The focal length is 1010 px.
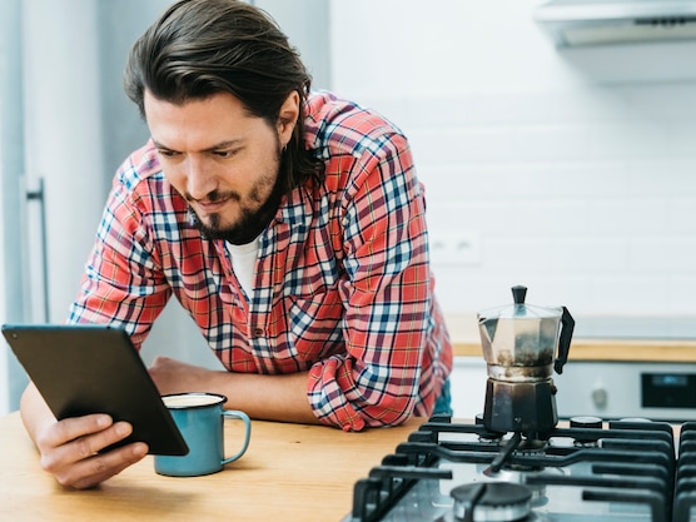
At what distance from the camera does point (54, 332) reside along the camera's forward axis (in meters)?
1.10

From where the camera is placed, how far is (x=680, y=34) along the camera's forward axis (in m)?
2.79

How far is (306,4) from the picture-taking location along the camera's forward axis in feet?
9.91

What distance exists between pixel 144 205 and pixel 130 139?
1.15 metres

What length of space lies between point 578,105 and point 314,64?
79 centimetres

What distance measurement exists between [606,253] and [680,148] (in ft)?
1.19

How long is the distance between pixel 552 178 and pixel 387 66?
0.61m

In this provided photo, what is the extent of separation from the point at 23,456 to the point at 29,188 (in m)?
1.22

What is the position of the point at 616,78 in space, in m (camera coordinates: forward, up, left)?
(2.91, 0.53, -0.78)

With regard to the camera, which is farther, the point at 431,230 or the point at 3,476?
the point at 431,230

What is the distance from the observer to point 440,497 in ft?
3.43

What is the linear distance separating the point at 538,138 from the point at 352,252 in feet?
5.06

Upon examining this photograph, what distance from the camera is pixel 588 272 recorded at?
294cm

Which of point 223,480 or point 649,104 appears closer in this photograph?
point 223,480

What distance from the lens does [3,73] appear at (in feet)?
7.81

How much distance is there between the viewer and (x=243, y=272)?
5.31 ft

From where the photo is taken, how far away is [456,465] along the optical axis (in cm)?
117

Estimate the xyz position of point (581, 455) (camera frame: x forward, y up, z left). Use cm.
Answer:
(106, -20, -25)

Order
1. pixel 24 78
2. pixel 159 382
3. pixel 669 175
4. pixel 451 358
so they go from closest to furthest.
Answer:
pixel 159 382, pixel 451 358, pixel 24 78, pixel 669 175

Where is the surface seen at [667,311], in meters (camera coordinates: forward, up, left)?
(2.90, -0.14, -0.92)

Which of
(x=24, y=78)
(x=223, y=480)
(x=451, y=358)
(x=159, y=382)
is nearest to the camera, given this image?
(x=223, y=480)

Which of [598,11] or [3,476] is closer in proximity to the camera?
[3,476]

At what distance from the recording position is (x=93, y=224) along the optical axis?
2.72 metres
